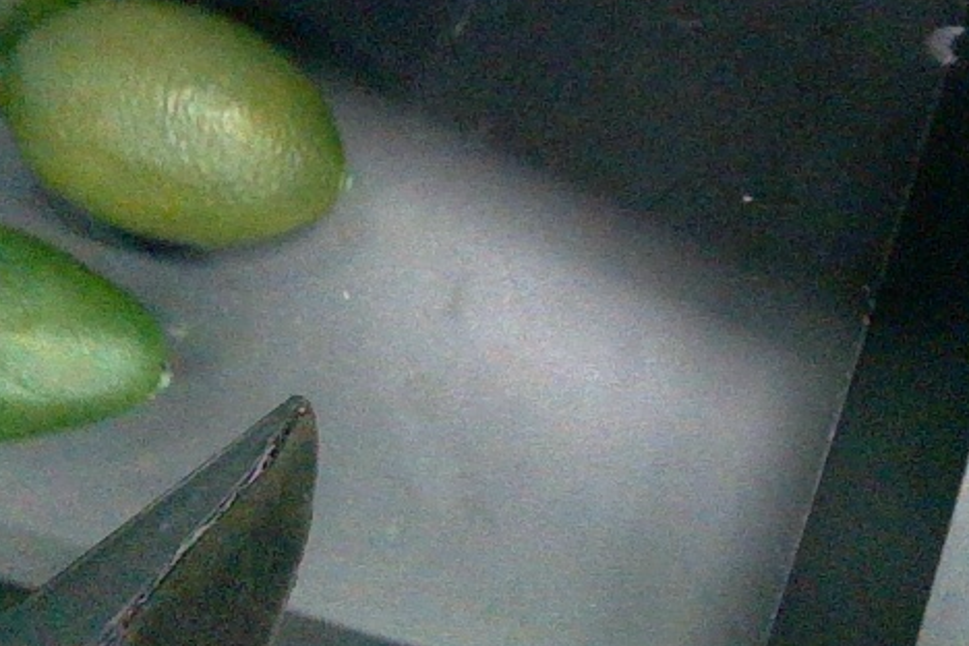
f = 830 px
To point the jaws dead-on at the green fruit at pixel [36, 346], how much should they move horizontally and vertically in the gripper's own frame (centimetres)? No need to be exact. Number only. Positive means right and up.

-13, -4

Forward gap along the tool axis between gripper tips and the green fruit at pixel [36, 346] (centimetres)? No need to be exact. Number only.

7

